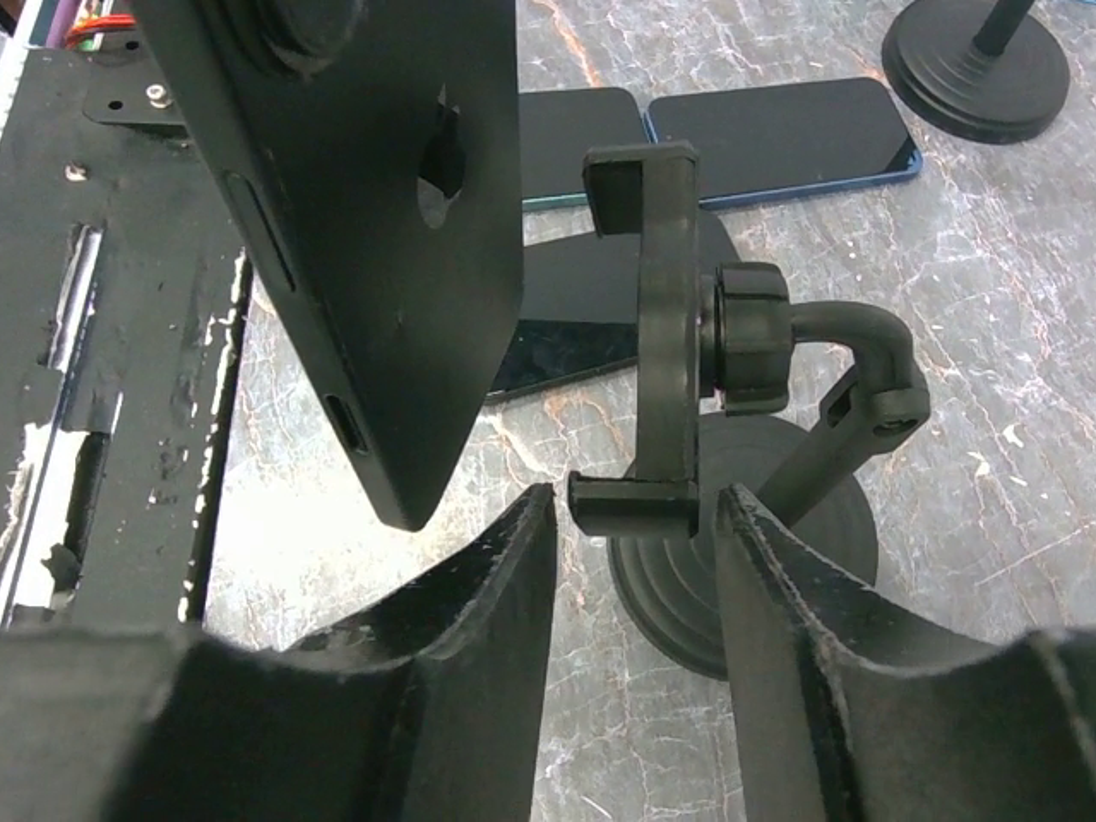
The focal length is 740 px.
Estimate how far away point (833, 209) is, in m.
0.393
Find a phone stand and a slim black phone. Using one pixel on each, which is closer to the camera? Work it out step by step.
Phone stand: at (976, 69), depth: about 43.0 cm
Slim black phone: at (574, 343), depth: about 33.4 cm
Comparison: 33.4 < 43.0
Answer: slim black phone
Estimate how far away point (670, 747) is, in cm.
27.9
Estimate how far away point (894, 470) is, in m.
0.336
